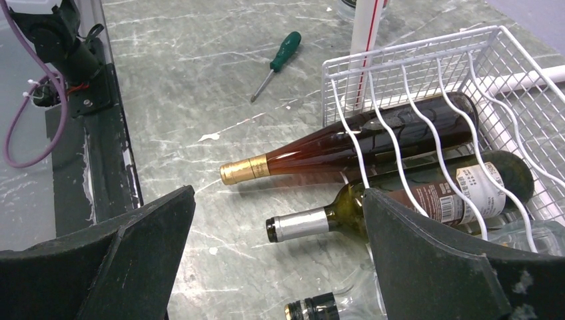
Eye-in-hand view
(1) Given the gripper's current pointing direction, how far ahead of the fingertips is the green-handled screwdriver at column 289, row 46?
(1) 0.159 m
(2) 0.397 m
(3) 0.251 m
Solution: 2
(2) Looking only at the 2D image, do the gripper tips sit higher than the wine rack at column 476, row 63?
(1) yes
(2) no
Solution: 2
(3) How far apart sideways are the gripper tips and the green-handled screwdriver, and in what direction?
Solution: Right 0.007 m.
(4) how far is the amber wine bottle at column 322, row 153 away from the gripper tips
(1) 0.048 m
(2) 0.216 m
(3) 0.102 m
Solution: 2
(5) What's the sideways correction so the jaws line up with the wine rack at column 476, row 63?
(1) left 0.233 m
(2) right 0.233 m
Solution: 2
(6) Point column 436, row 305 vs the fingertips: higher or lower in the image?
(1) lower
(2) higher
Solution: 1
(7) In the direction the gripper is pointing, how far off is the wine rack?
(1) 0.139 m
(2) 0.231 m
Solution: 2
